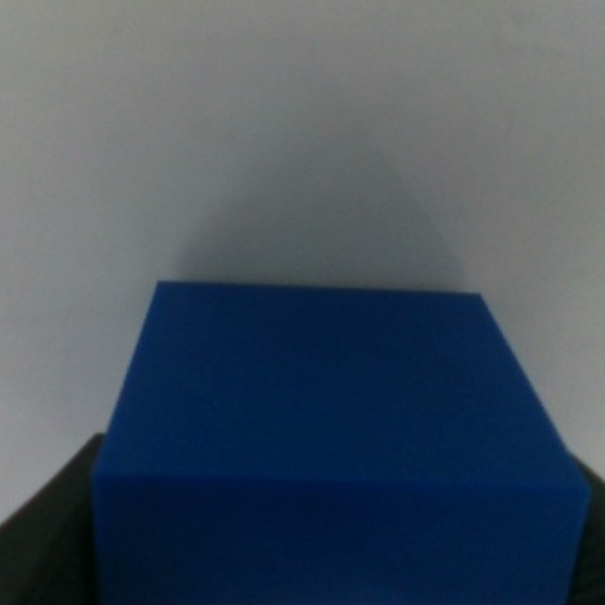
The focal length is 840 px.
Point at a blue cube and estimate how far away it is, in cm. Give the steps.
Pixel: (334, 470)
Edges: (104, 445), (563, 445)
Size in pixels = 563 − 104 = 459 px
True size ≈ 5.3 cm
Depth = focal length × true size ÷ size in pixels = 840 × 5.3 ÷ 459 = 9.7 cm
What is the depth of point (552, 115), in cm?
12.7
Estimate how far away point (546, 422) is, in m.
0.10
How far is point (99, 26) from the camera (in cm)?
12.1
